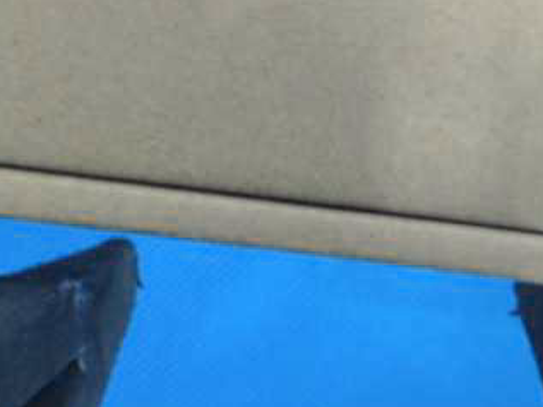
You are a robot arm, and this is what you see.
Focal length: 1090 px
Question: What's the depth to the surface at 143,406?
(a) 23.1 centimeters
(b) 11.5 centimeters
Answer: a

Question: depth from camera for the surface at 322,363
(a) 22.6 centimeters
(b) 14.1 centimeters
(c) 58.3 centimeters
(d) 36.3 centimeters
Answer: a

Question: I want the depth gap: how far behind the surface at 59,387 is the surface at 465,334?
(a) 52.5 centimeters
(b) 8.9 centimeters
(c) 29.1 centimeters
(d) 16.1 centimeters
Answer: b

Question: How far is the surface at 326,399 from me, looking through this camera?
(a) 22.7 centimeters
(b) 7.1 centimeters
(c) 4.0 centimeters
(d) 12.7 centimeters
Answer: a

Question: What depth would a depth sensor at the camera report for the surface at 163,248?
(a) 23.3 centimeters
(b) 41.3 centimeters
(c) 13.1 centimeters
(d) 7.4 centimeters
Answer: a

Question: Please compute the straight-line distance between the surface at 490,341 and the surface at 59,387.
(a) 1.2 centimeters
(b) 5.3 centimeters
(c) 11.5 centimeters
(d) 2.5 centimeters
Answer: c

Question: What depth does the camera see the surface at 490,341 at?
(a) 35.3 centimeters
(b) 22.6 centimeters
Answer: b

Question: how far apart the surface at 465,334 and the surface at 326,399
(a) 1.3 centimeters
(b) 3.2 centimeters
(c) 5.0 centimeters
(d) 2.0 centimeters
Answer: b

